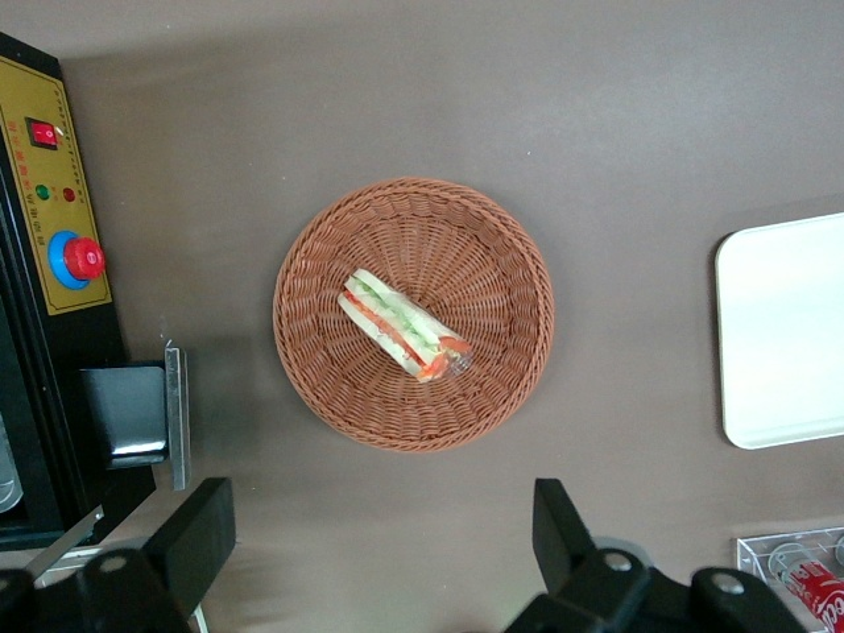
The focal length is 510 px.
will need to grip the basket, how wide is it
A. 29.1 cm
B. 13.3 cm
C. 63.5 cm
A
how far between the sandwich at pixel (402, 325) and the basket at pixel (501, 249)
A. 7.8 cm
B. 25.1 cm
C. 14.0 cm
C
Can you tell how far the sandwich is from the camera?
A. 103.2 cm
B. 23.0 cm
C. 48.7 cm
C
